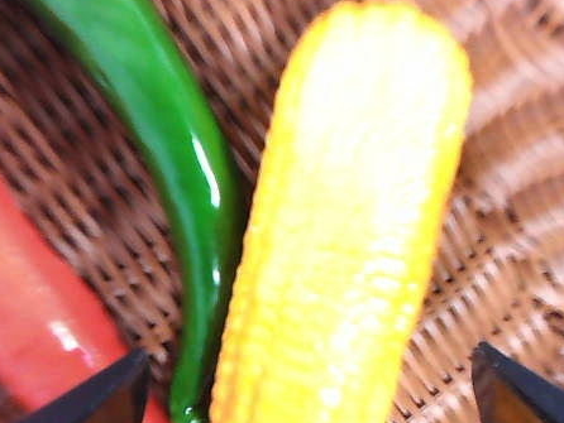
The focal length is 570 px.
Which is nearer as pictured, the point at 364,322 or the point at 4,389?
the point at 364,322

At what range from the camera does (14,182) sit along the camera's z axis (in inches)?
6.36

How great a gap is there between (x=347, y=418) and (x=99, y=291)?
79mm

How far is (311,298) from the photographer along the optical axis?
0.124 metres

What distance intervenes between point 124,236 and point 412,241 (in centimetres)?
8.4

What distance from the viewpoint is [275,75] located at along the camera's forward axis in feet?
0.563

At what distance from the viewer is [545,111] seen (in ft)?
0.454

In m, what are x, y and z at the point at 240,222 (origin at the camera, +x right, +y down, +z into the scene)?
(-0.011, 0.003, 0.149)

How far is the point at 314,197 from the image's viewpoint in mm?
125

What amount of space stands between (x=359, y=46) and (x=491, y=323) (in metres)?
0.095

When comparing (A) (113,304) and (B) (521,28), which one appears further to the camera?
(A) (113,304)

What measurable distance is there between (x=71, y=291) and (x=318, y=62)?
0.084 meters

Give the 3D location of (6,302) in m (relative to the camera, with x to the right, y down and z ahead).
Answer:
(-0.067, 0.022, 0.144)

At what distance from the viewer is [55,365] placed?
14.6 cm

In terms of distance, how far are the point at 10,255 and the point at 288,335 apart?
70 millimetres

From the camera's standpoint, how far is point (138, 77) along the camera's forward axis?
144mm

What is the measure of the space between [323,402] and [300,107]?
0.212 ft

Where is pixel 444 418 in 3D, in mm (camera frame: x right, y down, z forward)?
(49, 62, 168)

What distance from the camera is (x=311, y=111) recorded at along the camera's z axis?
0.126m

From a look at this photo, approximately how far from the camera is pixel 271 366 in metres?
0.125

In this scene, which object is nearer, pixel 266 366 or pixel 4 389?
pixel 266 366
